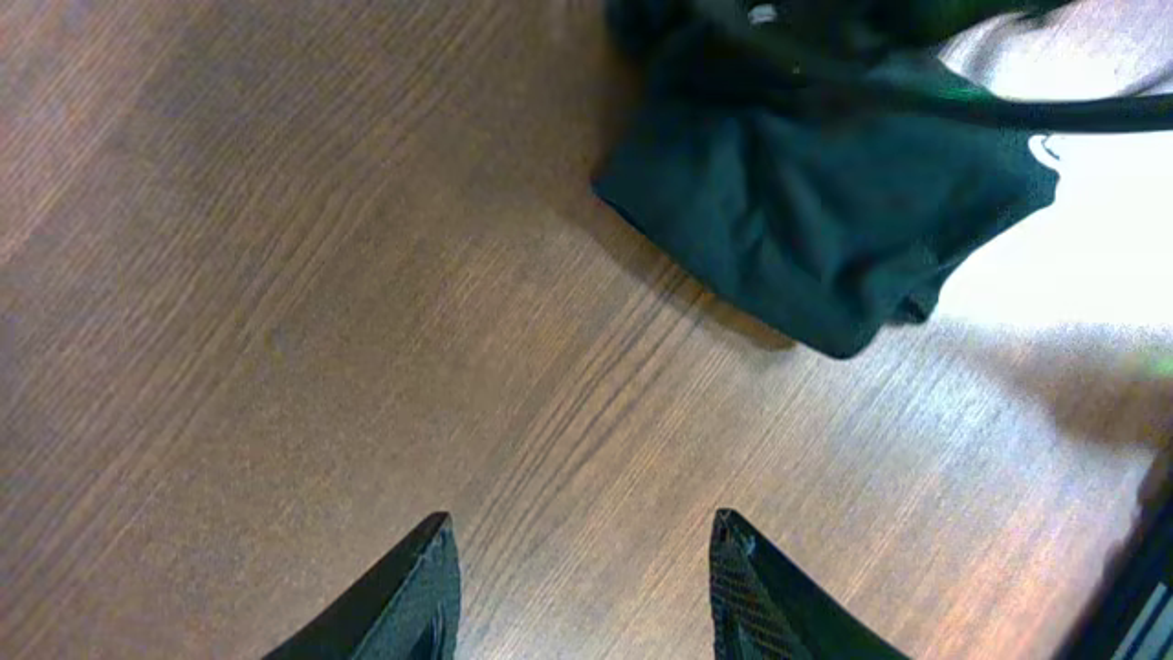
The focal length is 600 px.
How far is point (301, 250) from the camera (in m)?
0.275
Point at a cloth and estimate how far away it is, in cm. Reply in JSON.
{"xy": [820, 204], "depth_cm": 31.5}
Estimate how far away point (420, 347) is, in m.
0.287
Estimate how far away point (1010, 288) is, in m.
0.347
